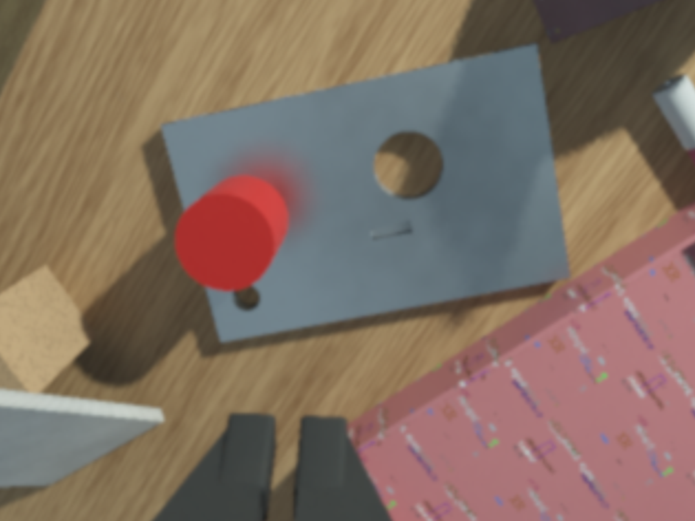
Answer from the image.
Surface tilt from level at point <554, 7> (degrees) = 48
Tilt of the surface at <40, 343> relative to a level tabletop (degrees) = 90
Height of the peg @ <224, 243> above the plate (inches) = 2
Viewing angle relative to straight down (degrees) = 16
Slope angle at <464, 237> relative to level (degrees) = 0
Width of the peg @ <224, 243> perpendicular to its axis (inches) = 2
